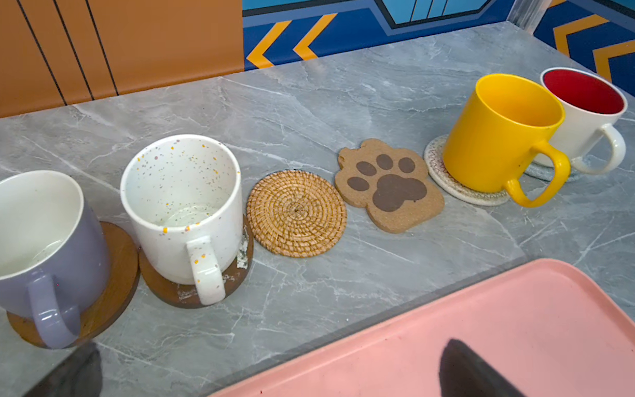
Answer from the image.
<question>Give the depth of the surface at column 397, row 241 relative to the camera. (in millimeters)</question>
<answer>378 millimeters.</answer>
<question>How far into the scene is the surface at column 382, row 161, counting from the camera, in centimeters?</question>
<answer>43.3 centimeters.</answer>
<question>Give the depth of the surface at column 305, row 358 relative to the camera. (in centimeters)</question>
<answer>28.4 centimeters.</answer>
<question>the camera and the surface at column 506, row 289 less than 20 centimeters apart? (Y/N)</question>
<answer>N.</answer>
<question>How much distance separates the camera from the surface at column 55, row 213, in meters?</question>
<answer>0.275 meters.</answer>
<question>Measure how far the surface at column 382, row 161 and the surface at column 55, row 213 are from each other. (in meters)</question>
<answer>0.344 meters.</answer>
